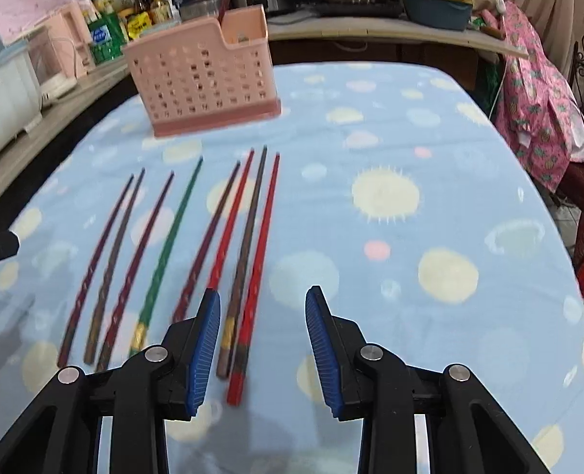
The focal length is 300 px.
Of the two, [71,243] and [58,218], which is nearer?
[71,243]

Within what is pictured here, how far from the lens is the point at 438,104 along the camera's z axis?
1.167 ft

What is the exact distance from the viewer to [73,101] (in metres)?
0.454

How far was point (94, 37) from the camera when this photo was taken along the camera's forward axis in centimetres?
61.5

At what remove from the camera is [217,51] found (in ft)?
0.970

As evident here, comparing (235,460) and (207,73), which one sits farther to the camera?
(207,73)

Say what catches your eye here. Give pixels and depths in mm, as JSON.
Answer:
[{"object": "pink perforated holder", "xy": [207, 88], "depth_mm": 331}]

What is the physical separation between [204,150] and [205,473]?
0.320 metres

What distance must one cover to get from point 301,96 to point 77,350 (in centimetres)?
41.4

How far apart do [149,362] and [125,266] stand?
194 mm

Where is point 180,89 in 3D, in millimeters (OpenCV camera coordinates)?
(-139, -187, 328)

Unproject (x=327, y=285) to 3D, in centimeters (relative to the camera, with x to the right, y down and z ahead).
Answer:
(2.5, 3.3, 20.3)

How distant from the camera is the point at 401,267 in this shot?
203 mm

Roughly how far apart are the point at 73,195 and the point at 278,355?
1.125 ft

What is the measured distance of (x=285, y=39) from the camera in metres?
0.687

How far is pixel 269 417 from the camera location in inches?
5.85

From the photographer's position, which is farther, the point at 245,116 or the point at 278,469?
the point at 245,116

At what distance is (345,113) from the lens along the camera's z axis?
353mm
